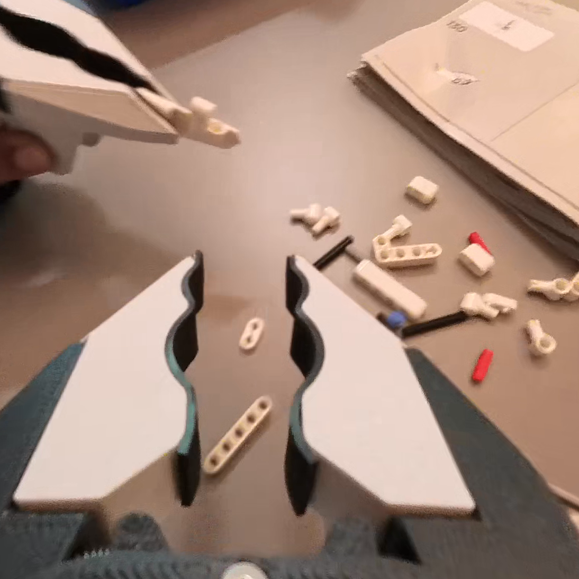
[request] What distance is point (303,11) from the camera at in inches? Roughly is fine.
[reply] 12 inches.
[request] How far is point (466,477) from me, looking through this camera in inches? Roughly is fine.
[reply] 3 inches.
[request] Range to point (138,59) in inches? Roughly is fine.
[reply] 12 inches.
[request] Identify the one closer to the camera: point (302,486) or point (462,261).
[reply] Point (302,486).
